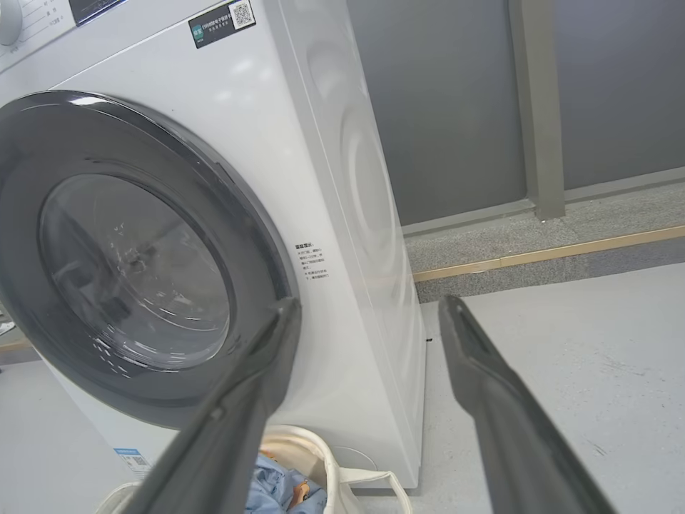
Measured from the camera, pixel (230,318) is 0.507 m away.
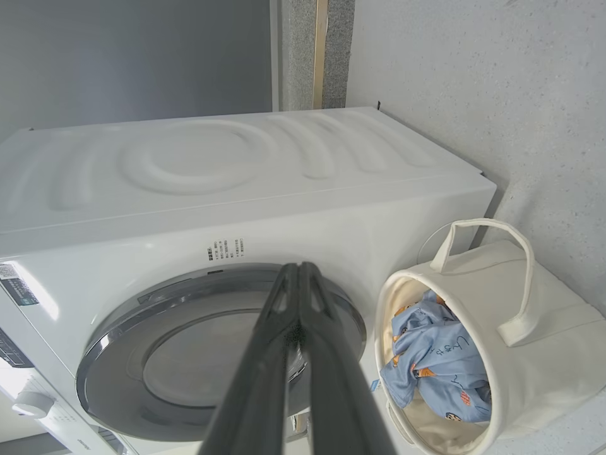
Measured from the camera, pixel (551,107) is 0.470 m away.
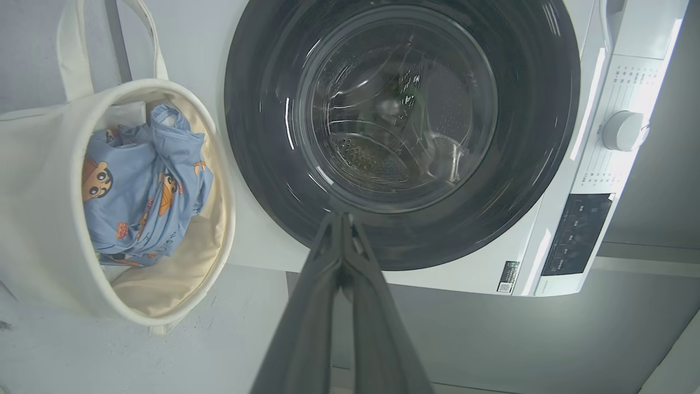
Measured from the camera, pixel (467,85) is 0.415 m away.
